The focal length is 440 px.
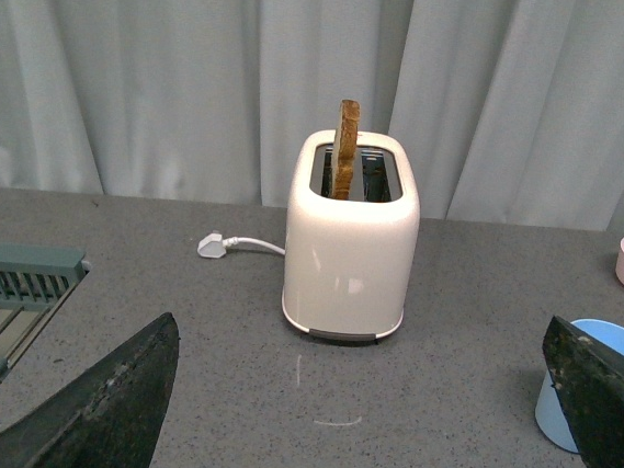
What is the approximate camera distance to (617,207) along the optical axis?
0.695m

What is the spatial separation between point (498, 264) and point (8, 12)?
2.488ft

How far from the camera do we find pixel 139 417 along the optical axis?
0.080 meters

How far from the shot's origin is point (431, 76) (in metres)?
0.597

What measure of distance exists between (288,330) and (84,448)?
429 millimetres

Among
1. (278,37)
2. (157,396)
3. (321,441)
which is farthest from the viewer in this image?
(278,37)

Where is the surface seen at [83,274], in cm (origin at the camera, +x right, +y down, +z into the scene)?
(-30.2, 5.4, 57.8)

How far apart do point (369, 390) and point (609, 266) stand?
0.442 m

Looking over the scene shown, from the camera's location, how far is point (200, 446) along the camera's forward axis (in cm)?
36.5

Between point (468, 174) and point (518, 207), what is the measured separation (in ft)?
0.358

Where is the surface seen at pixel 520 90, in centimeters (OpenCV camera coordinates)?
(28.1, -19.3, 59.0)

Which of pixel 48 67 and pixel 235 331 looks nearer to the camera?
pixel 235 331

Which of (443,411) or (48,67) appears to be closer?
(443,411)

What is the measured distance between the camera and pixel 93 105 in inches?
26.40

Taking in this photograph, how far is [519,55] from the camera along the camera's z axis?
0.564m

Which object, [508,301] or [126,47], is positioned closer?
[508,301]

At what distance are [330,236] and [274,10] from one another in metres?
0.347

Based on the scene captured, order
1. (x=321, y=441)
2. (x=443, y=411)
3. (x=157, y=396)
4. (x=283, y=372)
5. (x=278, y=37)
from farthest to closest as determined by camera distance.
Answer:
(x=278, y=37)
(x=283, y=372)
(x=443, y=411)
(x=321, y=441)
(x=157, y=396)

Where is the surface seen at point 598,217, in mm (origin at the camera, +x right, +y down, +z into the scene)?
(459, -26, 691)

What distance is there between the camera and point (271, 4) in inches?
22.49

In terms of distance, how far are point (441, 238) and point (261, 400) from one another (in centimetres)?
39.2

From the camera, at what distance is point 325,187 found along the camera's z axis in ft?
1.466

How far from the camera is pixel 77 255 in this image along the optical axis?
1.909 feet
